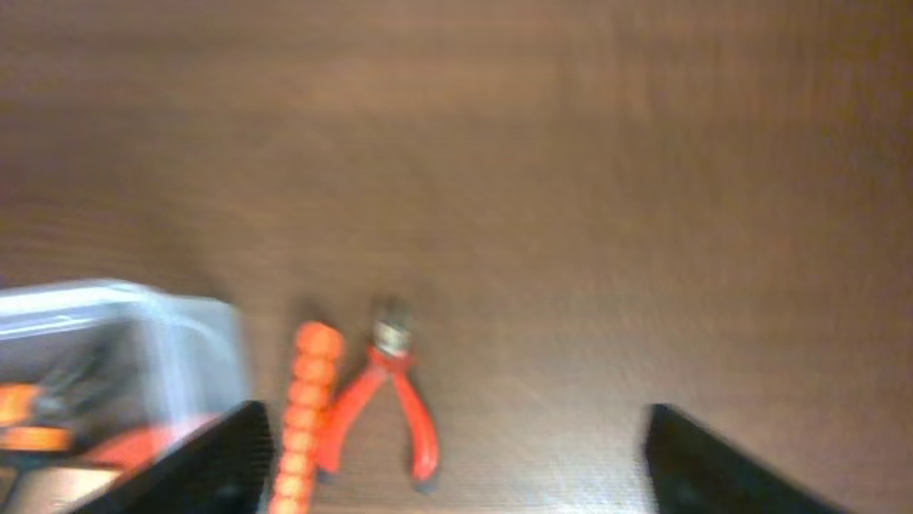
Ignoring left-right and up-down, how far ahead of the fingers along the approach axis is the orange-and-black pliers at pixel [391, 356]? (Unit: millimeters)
The orange-and-black pliers at pixel [391, 356] is 156 mm ahead.
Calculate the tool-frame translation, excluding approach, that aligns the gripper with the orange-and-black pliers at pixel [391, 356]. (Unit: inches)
The sideways and vertical offset from the gripper's axis to the orange-and-black pliers at pixel [391, 356] is 1.5 in left and 3.9 in down.
